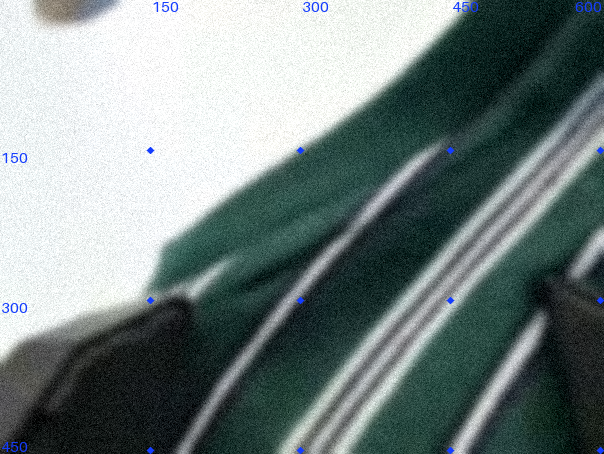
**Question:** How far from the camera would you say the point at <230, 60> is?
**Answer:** Approx. 0.173 m.

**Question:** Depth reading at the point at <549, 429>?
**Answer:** Approx. 0.081 m.

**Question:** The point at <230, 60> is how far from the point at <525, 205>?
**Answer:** Approx. 0.100 m.

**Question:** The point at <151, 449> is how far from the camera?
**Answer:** Approx. 0.078 m.

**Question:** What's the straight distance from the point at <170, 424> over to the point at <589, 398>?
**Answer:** Approx. 0.066 m.

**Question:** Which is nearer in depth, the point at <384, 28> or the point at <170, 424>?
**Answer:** The point at <170, 424>.

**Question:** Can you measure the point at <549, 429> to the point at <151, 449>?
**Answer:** Approx. 0.056 m.

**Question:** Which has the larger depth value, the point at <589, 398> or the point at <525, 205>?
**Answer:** The point at <525, 205>.

